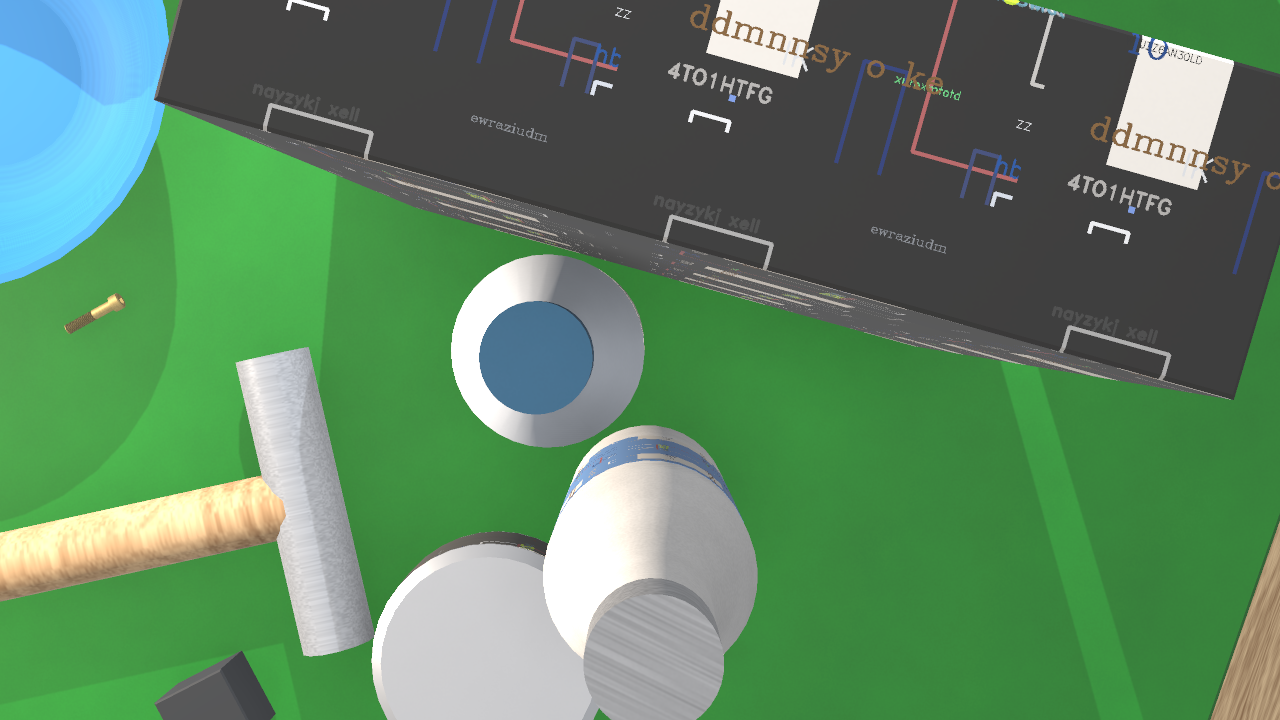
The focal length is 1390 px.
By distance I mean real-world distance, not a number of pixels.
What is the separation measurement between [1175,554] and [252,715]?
350mm

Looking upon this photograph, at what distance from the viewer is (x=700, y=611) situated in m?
0.295

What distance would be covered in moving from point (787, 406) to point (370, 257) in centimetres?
16.7

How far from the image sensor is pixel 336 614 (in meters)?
0.501

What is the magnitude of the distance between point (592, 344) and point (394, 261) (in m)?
0.168

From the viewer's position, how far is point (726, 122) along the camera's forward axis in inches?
9.41

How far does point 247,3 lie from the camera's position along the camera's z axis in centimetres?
23.8

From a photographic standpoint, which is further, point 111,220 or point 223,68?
point 111,220

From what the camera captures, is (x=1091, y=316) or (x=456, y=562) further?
(x=456, y=562)

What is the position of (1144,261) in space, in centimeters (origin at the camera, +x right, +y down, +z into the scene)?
(8.7, -1.7, 24.0)

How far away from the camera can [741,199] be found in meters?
0.240

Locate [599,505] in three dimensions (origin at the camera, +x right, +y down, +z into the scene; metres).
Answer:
(-0.011, 0.039, 0.375)

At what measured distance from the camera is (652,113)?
0.784 feet

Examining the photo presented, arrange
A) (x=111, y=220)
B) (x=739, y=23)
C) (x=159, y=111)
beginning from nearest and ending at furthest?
(x=739, y=23), (x=159, y=111), (x=111, y=220)

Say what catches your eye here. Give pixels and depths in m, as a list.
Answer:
- bolt [97, 313]: 0.517 m
- bottle [548, 350]: 0.366 m

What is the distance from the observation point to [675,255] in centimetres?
28.7

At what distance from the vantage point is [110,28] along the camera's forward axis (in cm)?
50.9

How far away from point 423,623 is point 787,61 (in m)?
0.309
